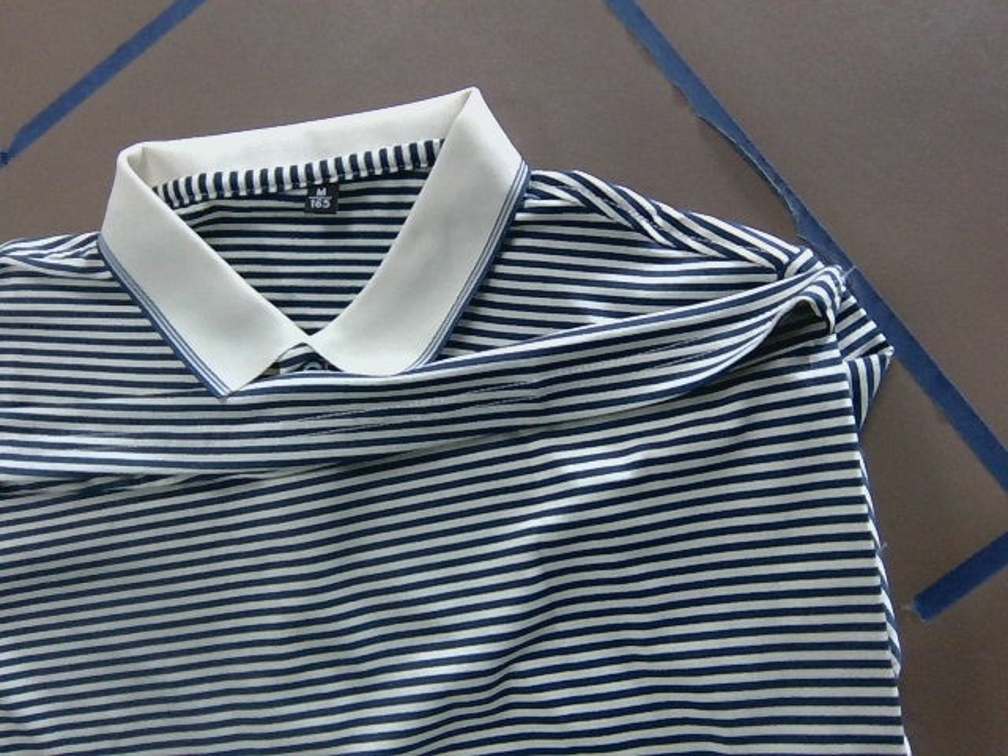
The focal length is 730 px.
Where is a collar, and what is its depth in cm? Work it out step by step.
Pixel: (218, 323)
Edges: (122, 283), (508, 219)
Size in the image = √((508 − 122)² + (283 − 219)²) = 391 px
Real size ≈ 16.7 cm
Distance = focal length × real size ÷ size in the image = 730 × 16.7 ÷ 391 = 31.2 cm
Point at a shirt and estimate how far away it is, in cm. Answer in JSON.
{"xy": [415, 441], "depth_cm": 29.0}
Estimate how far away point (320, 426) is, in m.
0.293
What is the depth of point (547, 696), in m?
0.280
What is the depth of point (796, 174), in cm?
29.9
